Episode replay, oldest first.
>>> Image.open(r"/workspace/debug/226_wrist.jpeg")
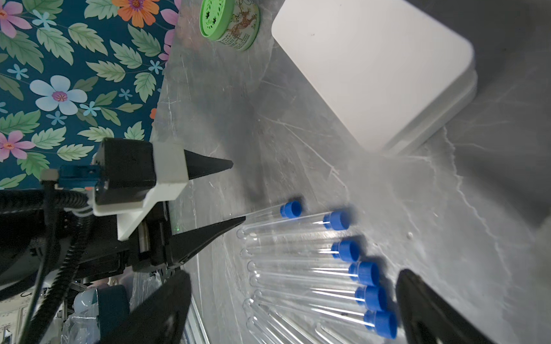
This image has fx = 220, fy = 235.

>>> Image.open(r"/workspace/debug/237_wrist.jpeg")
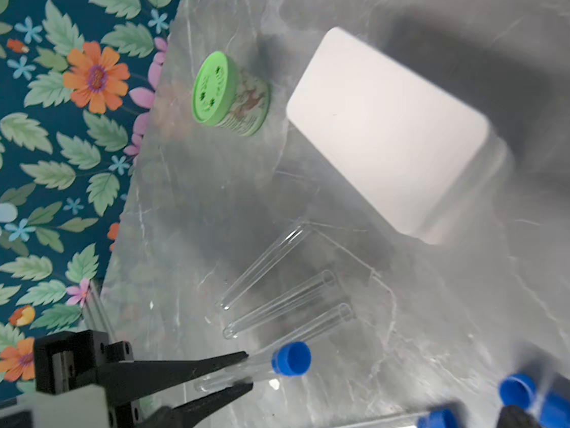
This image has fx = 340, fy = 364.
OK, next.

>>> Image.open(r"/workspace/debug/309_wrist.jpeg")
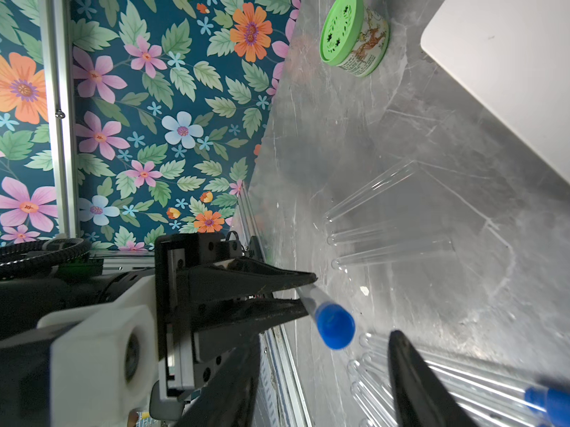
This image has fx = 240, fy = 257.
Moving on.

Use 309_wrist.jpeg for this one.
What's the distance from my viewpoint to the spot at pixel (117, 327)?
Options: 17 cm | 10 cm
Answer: 10 cm
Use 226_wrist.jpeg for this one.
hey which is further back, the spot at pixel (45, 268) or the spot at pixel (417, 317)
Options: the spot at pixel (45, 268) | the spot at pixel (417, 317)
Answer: the spot at pixel (45, 268)
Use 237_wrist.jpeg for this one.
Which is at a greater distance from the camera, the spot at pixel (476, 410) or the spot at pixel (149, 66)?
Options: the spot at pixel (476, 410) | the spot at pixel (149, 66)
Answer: the spot at pixel (149, 66)
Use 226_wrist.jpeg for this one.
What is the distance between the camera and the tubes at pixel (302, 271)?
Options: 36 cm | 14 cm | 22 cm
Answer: 22 cm
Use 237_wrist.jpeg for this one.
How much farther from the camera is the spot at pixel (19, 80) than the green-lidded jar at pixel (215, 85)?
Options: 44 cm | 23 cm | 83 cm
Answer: 23 cm
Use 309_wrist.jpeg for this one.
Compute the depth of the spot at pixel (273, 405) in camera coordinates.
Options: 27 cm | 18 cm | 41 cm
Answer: 41 cm
